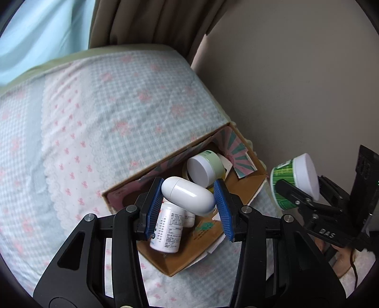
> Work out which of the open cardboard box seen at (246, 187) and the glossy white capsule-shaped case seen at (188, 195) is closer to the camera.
The nearer one is the glossy white capsule-shaped case.
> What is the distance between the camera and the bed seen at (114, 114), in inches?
The bed seen at (114, 114) sits about 13.5 in away.
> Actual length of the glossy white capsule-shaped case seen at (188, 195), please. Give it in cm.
Around 4.3 cm, longest side.
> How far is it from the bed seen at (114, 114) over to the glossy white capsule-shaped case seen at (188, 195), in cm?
Close to 33.6 cm.
